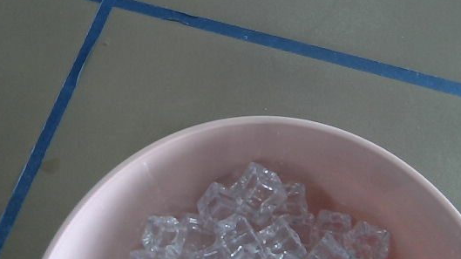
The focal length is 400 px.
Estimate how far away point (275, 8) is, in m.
0.313
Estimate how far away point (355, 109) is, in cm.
28.9
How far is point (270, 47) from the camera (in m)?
0.305
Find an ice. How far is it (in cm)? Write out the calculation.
Location: (365, 239)
Endpoints: (346, 233), (387, 251)
Apparent span = √((387 - 346)² + (251 - 233)²) = 45 px
True span ≈ 2.3 cm
Depth = focal length × true span / apparent span = 400 × 2.3 / 45 = 20.4 cm
